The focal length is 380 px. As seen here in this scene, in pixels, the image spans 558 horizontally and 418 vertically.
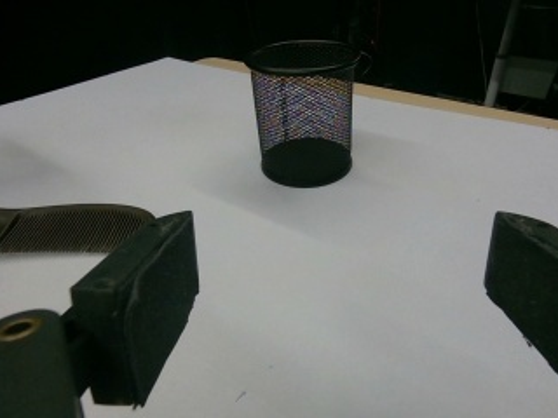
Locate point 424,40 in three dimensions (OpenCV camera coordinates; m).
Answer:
(0.684, -0.791, 1.722)

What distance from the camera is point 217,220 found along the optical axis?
0.294 m

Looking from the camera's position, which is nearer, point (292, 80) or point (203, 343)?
point (203, 343)

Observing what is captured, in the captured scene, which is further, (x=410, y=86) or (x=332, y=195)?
(x=410, y=86)

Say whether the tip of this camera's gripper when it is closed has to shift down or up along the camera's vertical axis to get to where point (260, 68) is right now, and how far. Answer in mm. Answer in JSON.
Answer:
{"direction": "up", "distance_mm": 109}

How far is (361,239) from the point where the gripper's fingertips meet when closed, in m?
0.159

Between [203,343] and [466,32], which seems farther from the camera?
[466,32]

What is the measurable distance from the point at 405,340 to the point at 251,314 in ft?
0.285

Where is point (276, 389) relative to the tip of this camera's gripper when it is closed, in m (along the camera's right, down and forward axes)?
(-0.019, 0.080, 0.073)

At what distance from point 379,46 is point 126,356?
211.7cm

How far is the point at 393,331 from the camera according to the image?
0.665 ft

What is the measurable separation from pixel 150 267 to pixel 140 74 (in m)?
0.605

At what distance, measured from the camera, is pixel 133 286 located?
0.213ft

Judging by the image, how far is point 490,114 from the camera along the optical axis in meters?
0.461

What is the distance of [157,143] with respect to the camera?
40.6 centimetres

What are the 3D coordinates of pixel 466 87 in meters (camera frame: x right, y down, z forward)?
(0.873, -0.564, 1.691)

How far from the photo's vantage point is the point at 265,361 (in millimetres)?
197

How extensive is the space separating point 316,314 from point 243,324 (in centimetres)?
4.2

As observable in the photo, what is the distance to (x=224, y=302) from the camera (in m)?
0.231

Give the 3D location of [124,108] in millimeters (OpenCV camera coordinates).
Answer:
(-193, -126, 491)

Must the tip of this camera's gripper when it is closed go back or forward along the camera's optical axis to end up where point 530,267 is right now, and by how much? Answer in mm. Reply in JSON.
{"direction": "back", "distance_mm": 34}

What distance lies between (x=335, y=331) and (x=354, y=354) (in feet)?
0.055

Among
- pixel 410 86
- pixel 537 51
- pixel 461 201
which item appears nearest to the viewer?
pixel 461 201

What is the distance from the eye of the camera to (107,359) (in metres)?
0.064

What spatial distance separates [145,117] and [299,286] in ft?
1.069

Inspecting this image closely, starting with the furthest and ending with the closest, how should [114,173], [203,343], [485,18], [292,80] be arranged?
[485,18] > [114,173] > [292,80] > [203,343]

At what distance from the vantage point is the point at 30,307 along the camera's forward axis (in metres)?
0.239
